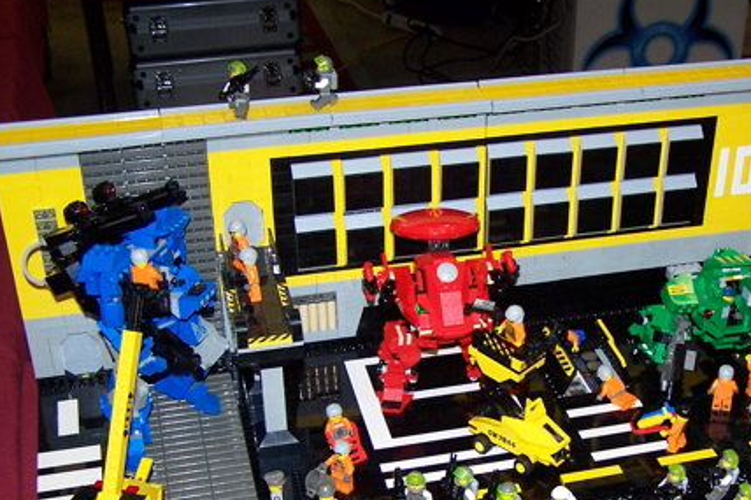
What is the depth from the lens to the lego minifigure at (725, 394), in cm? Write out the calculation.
Opposite edges: (731, 365), (713, 418)
Actual size across the view ≈ 4.6 cm
Size in pixels = √((731 − 713)² + (418 − 365)²) = 56 px
Focal length ≈ 1230 px
Depth = focal length × actual size ÷ size in pixels = 1230 × 4.6 ÷ 56 = 101.0 cm
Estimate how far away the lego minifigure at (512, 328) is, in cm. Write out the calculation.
Opposite edges: (510, 305), (515, 347)
Actual size across the view ≈ 3.6 cm
Size in pixels = √((515 − 510)² + (347 − 305)²) = 42 px
Depth = focal length × actual size ÷ size in pixels = 1230 × 3.6 ÷ 42 = 105.4 cm
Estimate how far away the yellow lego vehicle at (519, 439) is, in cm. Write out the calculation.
Opposite edges: (473, 439), (571, 439)
Actual size across the view ≈ 7.6 cm
Size in pixels = 571 − 473 = 98 px
Depth = focal length × actual size ÷ size in pixels = 1230 × 7.6 ÷ 98 = 95.4 cm
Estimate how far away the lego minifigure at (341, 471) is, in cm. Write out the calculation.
Opposite edges: (337, 440), (349, 496)
Actual size across the view ≈ 4.2 cm
Size in pixels = √((349 − 337)² + (496 − 440)²) = 57 px
Depth = focal length × actual size ÷ size in pixels = 1230 × 4.2 ÷ 57 = 90.6 cm
